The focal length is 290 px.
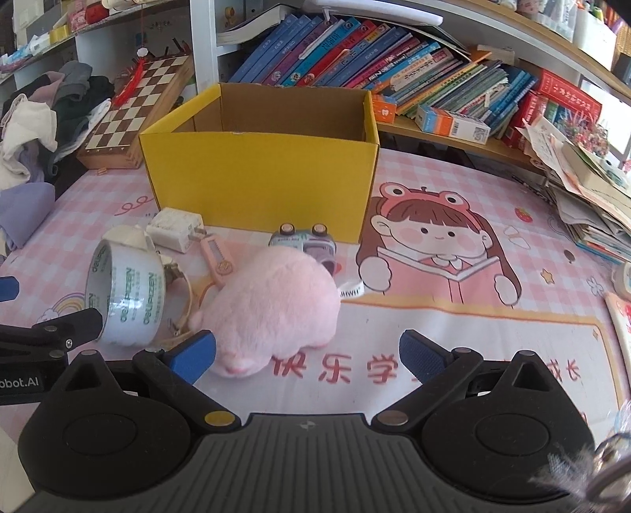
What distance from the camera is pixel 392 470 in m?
0.039

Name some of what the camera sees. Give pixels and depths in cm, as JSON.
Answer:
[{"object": "tape roll", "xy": [126, 294], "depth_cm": 17.3}, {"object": "plush pig", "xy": [276, 312], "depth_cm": 17.8}, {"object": "yellow box", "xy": [260, 186], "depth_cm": 27.6}]

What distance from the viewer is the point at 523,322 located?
9.81 inches

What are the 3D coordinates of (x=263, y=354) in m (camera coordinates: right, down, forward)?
(-0.027, 0.058, 0.181)

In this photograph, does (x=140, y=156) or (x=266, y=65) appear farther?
(x=266, y=65)

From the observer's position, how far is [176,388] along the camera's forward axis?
0.065 metres

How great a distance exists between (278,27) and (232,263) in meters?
0.482

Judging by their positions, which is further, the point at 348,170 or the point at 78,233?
the point at 78,233

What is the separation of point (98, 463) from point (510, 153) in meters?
0.685

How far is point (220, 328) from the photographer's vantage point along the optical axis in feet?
0.572

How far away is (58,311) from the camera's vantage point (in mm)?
233

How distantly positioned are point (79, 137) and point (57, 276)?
324 millimetres

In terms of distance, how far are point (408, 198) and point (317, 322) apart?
0.268 m

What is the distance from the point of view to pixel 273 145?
0.241 m

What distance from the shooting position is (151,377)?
67 millimetres

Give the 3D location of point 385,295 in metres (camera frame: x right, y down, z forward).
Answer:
(0.074, 0.031, 0.271)

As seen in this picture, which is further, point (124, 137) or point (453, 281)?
point (124, 137)

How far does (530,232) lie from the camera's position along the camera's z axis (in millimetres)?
355
